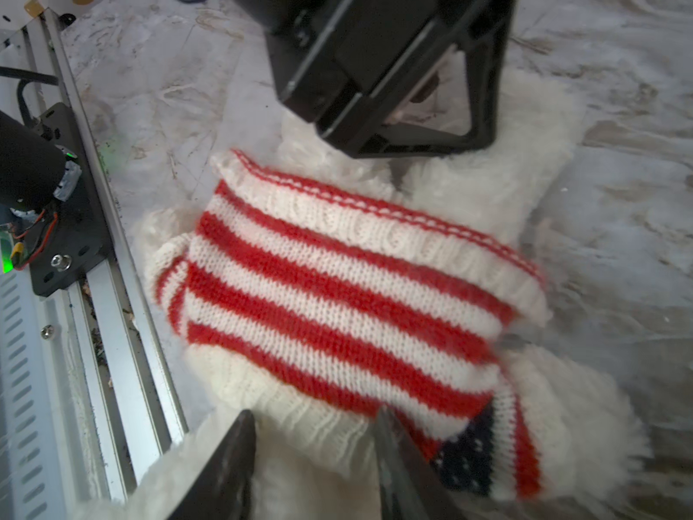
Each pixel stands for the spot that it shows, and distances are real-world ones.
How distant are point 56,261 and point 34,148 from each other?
0.292 ft

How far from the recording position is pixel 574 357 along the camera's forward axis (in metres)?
0.161

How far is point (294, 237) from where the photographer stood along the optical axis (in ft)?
0.373

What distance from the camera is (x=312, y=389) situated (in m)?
0.098

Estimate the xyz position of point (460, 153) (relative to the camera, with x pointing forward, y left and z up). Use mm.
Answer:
(143, -52, 47)

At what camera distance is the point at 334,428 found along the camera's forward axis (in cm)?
9.5

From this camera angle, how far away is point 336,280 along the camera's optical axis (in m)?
0.107

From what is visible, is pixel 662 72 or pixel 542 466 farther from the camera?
pixel 662 72

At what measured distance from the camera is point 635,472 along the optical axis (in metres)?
0.144

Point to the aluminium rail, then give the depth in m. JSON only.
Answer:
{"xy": [105, 315], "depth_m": 0.206}

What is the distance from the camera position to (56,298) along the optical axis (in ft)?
0.702

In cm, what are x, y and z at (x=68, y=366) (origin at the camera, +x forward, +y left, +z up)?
(19.5, 20.4, -7.3)

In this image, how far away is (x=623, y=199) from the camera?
18.1 centimetres

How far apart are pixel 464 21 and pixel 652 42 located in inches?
8.44

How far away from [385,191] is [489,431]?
0.093 metres

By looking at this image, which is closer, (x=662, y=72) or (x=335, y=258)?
(x=335, y=258)

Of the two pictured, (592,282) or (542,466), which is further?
(592,282)

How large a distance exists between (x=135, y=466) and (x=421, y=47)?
24.9cm
